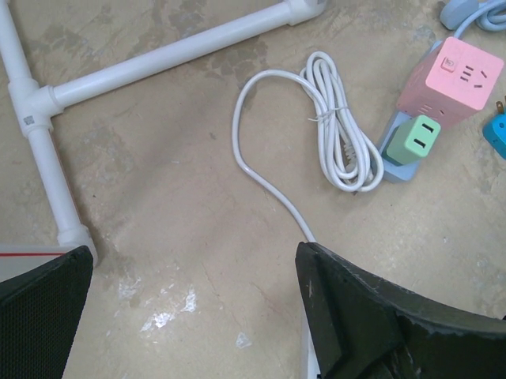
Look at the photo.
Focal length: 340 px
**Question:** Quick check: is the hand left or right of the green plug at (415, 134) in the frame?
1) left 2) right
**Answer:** 1)

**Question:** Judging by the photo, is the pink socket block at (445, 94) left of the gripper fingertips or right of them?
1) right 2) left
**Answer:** 1)

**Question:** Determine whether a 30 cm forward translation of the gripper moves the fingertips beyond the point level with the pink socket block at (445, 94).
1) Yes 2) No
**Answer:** 1)

